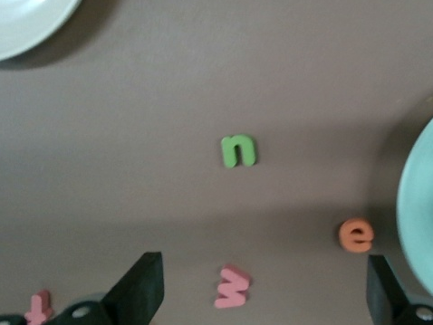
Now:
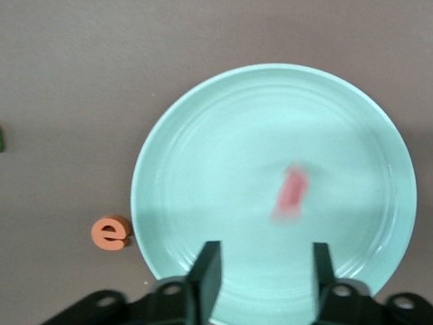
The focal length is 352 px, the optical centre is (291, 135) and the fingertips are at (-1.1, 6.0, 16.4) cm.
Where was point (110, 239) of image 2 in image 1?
[358, 241]
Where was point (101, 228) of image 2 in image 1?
[350, 231]
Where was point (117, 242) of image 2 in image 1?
[365, 244]
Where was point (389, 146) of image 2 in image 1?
out of view
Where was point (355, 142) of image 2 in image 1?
out of view
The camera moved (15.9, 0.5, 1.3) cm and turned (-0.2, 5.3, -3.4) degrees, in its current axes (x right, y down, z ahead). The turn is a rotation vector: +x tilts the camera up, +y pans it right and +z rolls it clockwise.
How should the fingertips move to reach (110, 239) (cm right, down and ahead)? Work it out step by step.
In image 1: (358, 241)
Lens distortion: small
Corrected for the turn = (358, 241) rotated by (0.2, -5.3, 3.4) degrees = (318, 241)
Parallax in x = 318 - 110 = 208 px
Pixels from centre = 318 - 291 = 27 px
Depth = (focal length · move right - pixels from centre · move ahead) / parallax = (352 · 15.9 - 27 · 1.3) / 208 = (5596.8 - 35.1) / 208 = 5561.7 / 208 = 26.7 cm
Right of the camera ≈ -13.9 cm
Down from the camera ≈ 8.0 cm
From the fingertips = (right, down, depth) - fingertips = (-13.9, 8.0, 26.7) - (-1.1, 6.0, 16.4) = (-12.8, 2.0, 10.3) cm
Between the fingers? no
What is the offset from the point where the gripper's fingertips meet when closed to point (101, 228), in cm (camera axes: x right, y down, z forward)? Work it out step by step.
In image 1: (350, 231)
Lens distortion: small
Corrected for the turn = (350, 231) rotated by (0.2, -5.3, 3.4) degrees = (311, 231)
Parallax in x = 311 - 101 = 210 px
Pixels from centre = 311 - 291 = 20 px
Depth = (focal length · move right - pixels from centre · move ahead) / parallax = (352 · 15.9 - 20 · 1.3) / 210 = (5596.8 - 26) / 210 = 5570.8 / 210 = 26.5 cm
Right of the camera ≈ -14.5 cm
Down from the camera ≈ 7.1 cm
From the fingertips = (right, down, depth) - fingertips = (-14.5, 7.1, 26.5) - (-1.1, 6.0, 16.4) = (-13.4, 1.1, 10.1) cm
Between the fingers? no
